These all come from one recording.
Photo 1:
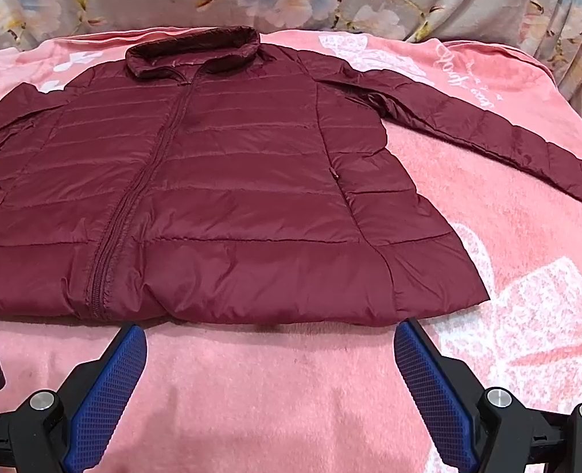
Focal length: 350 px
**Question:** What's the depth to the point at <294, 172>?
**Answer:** 31.6 centimetres

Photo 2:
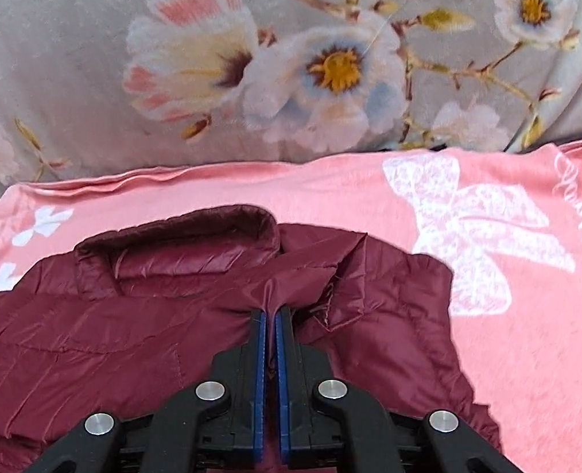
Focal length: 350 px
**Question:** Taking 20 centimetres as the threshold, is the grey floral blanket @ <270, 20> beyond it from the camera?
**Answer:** Yes

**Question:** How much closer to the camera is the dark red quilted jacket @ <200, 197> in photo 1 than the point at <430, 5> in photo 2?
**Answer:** 7.3 centimetres

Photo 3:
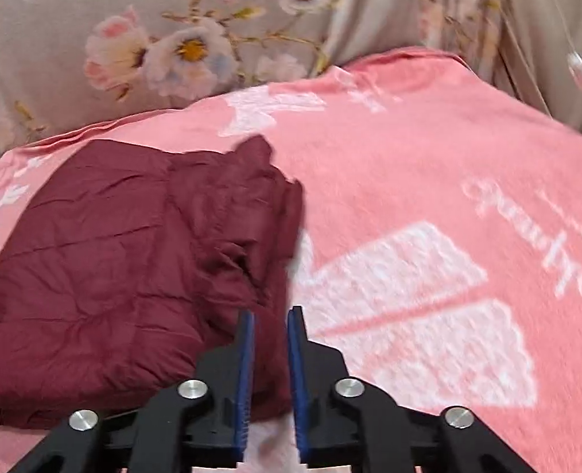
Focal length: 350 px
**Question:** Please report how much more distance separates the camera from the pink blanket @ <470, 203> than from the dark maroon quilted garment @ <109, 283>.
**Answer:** 12.0 centimetres

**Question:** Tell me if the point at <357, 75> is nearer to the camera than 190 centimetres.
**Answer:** Yes

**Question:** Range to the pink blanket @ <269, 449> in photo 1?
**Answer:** 16.6 centimetres

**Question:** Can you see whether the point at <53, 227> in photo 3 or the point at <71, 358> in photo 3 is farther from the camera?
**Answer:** The point at <53, 227> in photo 3

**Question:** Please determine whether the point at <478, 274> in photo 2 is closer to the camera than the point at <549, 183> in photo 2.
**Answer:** Yes

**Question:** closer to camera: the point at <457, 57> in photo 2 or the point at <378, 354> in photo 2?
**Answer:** The point at <378, 354> in photo 2

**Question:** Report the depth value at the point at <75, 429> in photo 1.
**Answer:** 6.0 centimetres

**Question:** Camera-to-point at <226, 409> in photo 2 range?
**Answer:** 7.2 centimetres

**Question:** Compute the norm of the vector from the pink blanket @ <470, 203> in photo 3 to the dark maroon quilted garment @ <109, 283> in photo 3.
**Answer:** 32.1 centimetres

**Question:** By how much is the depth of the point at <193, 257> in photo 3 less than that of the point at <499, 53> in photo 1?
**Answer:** 44.7 centimetres

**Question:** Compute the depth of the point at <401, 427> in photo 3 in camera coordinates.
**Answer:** 6.3 centimetres

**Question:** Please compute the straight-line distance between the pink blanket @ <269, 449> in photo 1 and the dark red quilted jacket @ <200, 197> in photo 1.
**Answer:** 18.7 centimetres

